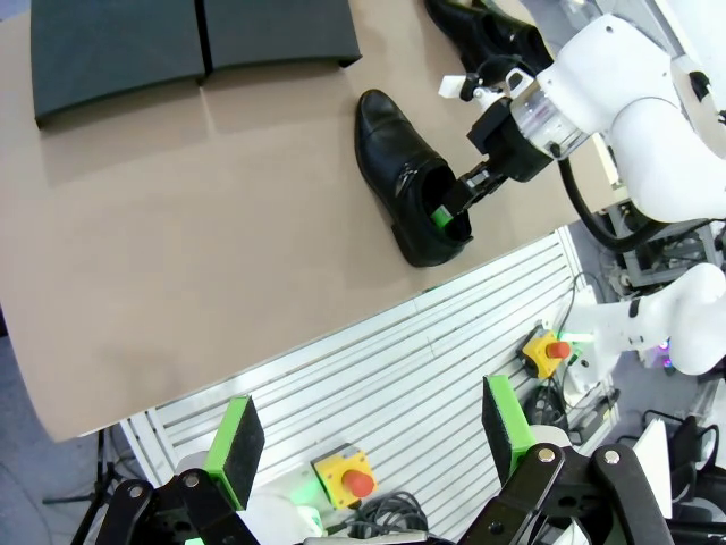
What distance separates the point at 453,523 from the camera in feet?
2.323

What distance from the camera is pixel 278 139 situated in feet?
1.700

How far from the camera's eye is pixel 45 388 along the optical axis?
0.348 meters

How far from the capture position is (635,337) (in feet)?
2.403

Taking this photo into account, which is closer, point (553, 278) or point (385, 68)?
point (385, 68)

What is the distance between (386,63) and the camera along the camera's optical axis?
0.621 meters

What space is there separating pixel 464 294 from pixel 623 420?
2224 millimetres

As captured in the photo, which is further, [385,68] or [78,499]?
[78,499]

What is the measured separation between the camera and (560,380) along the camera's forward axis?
86.0 cm

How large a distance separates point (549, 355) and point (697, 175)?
575 mm

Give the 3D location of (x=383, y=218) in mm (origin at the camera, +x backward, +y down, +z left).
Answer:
(-574, -84, -26)

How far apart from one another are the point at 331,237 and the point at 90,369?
1.113 feet

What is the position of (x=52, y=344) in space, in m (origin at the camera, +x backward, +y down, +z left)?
(-0.360, 0.073, 0.345)

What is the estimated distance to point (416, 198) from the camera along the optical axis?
513 mm

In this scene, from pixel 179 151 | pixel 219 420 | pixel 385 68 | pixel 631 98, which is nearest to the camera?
pixel 631 98

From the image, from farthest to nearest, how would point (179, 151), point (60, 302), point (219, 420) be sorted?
1. point (219, 420)
2. point (179, 151)
3. point (60, 302)

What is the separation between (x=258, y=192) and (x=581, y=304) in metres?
0.786

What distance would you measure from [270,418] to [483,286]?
1.606 ft

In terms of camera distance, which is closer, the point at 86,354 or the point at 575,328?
the point at 86,354

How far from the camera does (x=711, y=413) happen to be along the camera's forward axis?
2.615 meters

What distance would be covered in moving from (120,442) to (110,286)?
3.075 feet

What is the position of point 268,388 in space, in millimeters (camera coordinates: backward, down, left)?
(-600, 167, 147)

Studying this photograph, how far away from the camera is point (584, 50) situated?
0.312m
